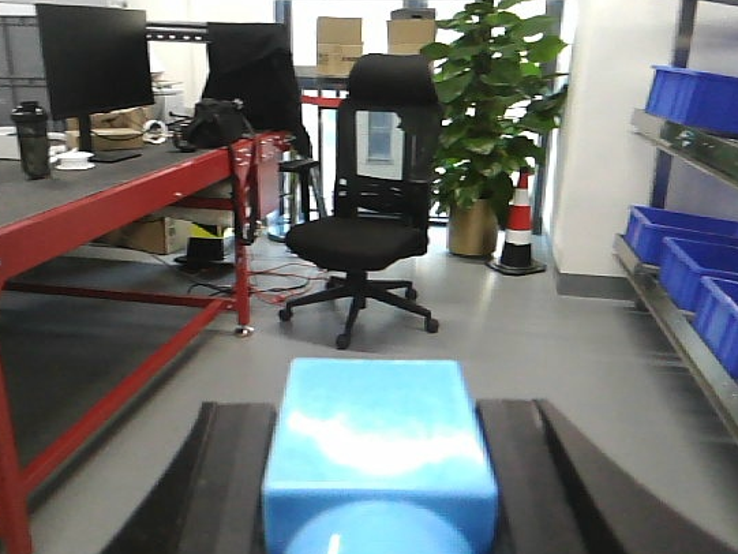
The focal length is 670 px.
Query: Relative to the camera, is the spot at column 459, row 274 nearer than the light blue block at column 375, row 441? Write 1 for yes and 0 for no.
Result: 0
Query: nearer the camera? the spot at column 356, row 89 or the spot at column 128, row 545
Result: The spot at column 128, row 545
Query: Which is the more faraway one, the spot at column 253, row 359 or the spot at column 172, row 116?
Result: The spot at column 172, row 116
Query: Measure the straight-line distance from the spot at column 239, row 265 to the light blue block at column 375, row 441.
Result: 2.54m
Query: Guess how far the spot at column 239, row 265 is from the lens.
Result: 2.58m
